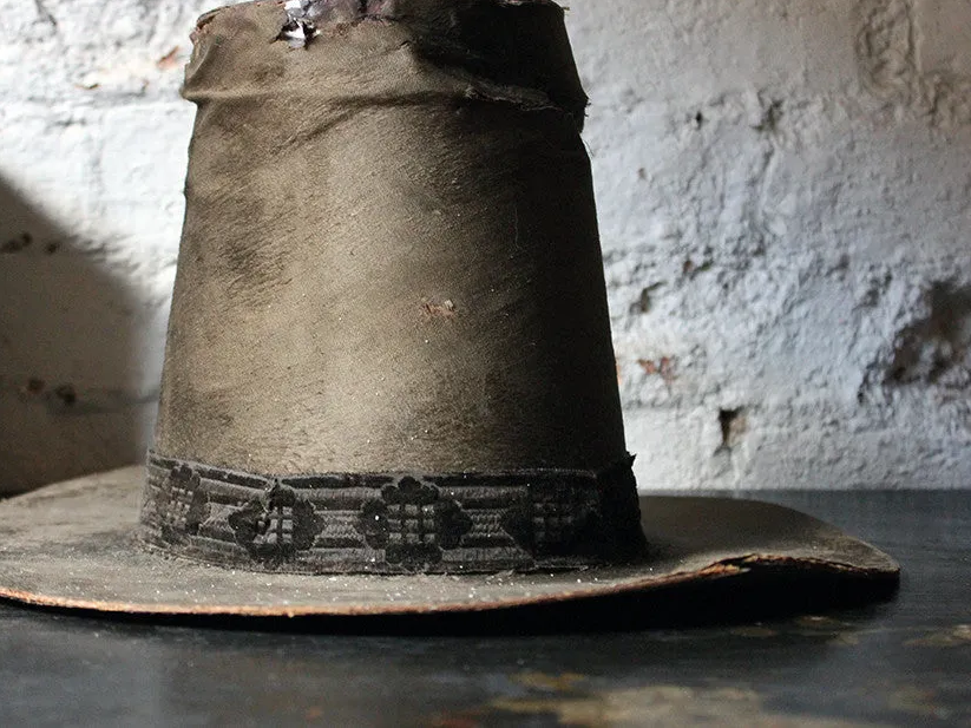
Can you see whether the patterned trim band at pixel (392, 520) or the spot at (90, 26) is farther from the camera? The spot at (90, 26)
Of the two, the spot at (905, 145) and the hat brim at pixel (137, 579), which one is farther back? The spot at (905, 145)
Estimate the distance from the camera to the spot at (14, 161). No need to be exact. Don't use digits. One thousand one hundred fifty-nine millimetres
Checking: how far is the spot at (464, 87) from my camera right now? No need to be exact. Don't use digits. Eight hundred nineteen millimetres
